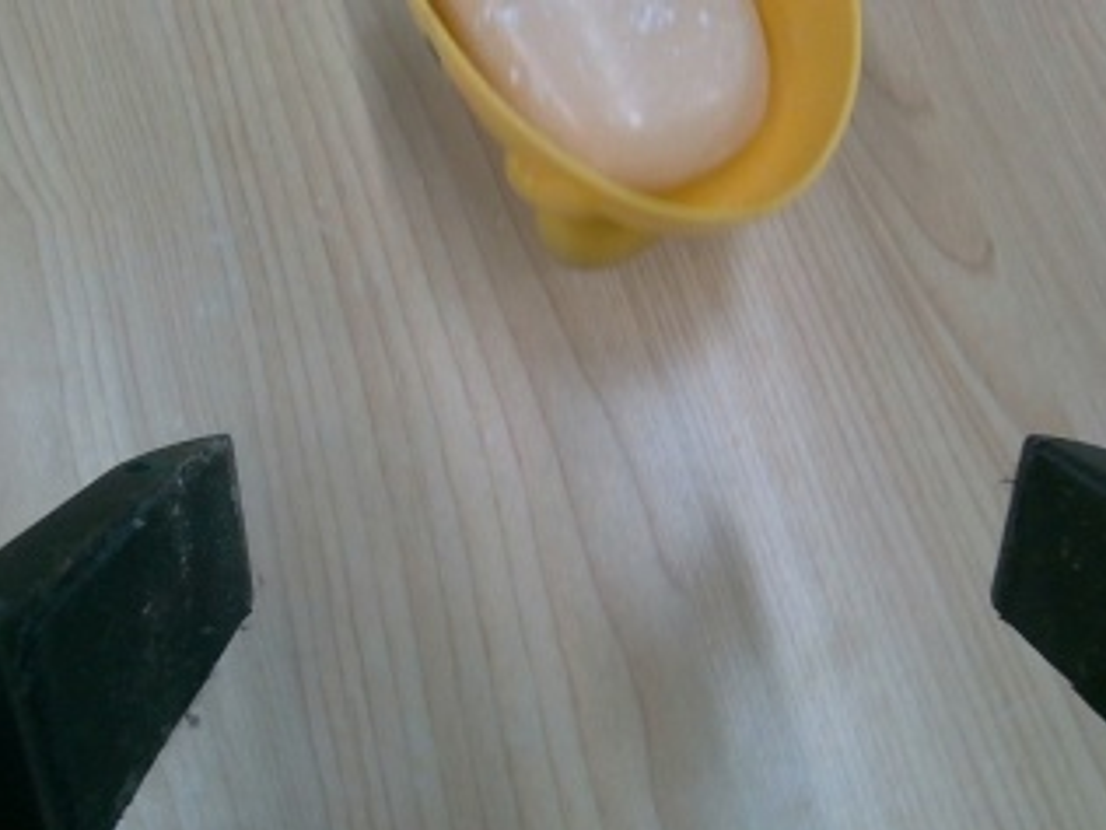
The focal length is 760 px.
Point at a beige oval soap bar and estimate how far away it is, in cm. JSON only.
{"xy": [635, 75], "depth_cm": 13.3}
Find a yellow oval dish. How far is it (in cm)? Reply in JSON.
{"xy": [589, 215], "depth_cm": 14.0}
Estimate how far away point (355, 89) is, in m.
0.19
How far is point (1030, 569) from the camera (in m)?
0.09
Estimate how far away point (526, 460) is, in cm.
17.0
